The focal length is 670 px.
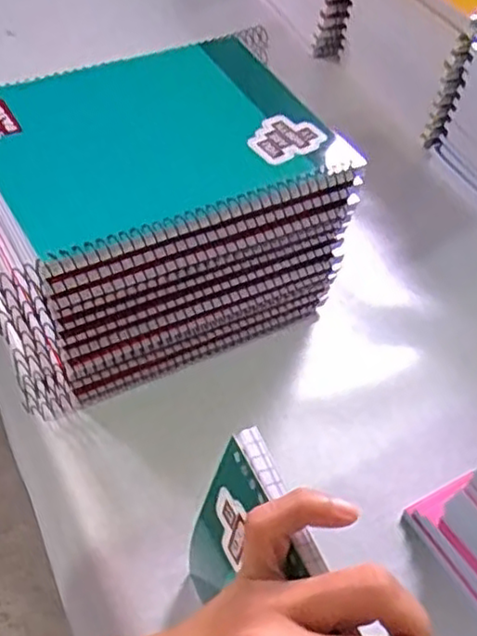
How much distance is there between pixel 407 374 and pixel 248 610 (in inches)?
11.56

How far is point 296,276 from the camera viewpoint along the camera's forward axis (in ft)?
1.474

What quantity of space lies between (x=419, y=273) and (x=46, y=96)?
307 mm

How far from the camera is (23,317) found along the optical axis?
0.347 metres

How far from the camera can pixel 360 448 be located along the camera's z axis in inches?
16.90

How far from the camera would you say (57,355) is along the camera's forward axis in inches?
14.96

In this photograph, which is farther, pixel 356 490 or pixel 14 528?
pixel 14 528

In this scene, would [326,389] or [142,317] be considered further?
[326,389]

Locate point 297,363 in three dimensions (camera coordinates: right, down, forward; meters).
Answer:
(0.040, 0.033, 0.470)

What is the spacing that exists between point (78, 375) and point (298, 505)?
212mm

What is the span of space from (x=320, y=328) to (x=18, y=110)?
25.0cm

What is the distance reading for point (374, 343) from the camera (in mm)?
495

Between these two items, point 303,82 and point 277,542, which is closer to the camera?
point 277,542

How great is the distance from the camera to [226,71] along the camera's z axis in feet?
1.623

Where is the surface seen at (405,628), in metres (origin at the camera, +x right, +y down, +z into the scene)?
(0.053, 0.099, 0.210)

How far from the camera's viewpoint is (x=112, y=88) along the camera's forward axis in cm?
45.3

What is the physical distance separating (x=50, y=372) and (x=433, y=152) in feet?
1.390

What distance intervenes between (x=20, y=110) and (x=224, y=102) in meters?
0.154

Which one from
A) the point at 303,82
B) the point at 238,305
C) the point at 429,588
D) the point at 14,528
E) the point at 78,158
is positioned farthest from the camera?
the point at 14,528

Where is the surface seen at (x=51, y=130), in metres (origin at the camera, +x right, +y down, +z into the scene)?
(-0.126, -0.125, 0.460)

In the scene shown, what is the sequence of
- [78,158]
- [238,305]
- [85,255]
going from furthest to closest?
[78,158] → [238,305] → [85,255]

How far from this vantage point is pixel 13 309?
1.107ft

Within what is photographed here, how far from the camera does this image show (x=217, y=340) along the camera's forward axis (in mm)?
459
